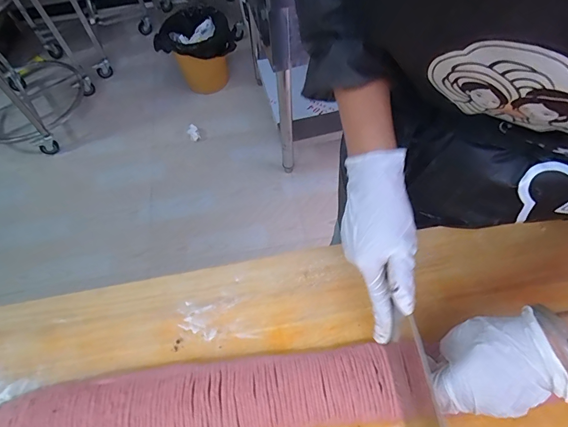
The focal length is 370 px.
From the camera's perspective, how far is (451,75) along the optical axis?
0.26 m

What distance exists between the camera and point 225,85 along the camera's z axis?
6.091 ft

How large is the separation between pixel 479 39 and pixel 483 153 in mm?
204

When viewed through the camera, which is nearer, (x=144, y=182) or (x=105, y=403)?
(x=105, y=403)

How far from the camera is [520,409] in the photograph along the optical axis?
0.29 m

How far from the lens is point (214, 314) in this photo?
435 millimetres

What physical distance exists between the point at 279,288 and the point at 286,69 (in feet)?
2.72

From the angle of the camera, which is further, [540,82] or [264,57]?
[264,57]

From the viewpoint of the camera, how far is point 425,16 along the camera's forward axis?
23.2 cm

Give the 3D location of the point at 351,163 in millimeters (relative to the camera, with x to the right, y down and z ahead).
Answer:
(65, -48, 351)

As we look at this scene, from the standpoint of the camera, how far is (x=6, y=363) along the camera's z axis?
1.376ft

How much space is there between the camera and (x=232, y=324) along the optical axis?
42.6 centimetres

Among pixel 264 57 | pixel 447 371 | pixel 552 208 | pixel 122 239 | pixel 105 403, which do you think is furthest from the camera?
pixel 264 57

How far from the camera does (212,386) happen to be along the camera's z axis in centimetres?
36.8

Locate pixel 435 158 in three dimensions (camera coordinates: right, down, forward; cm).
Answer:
(17.9, -6.5, 43.0)

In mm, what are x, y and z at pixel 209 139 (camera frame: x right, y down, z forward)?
(-352, -352, 1727)

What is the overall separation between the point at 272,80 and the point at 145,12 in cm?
112.3

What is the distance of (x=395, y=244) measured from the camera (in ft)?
1.05

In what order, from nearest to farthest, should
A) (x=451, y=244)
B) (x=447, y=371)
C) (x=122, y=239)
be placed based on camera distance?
(x=447, y=371) → (x=451, y=244) → (x=122, y=239)

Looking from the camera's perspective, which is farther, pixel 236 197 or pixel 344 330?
pixel 236 197

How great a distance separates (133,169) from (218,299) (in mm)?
1341

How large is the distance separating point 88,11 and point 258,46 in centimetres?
122.2

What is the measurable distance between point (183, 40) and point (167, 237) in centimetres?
90.7
